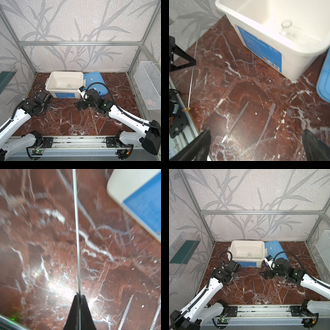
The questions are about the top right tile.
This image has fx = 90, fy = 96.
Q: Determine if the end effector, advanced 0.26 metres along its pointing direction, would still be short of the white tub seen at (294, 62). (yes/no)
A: No.
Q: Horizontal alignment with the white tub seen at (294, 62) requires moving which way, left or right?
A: Right.
